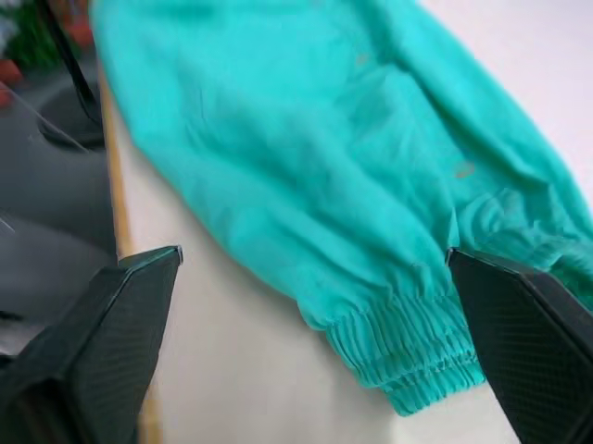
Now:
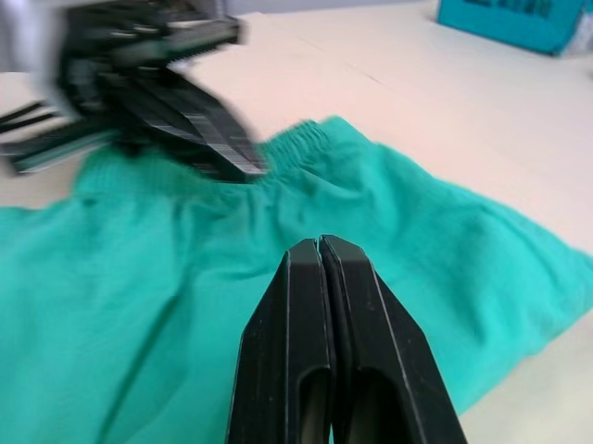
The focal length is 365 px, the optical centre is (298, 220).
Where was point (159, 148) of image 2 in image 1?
out of view
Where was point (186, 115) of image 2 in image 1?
out of view
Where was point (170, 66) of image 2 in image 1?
out of view
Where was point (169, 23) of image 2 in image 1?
out of view
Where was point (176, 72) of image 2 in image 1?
out of view
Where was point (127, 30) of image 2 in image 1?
out of view
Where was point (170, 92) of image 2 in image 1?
out of view
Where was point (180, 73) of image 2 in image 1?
out of view
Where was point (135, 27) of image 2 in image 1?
out of view
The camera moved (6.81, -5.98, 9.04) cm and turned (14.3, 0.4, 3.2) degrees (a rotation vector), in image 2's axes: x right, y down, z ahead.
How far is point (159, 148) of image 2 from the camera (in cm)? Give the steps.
Match in image 1: out of view, so can't triangulate
Estimated depth ~ 14.7 cm
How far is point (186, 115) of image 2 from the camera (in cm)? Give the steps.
Match in image 1: out of view, so can't triangulate
Estimated depth ~ 14.2 cm
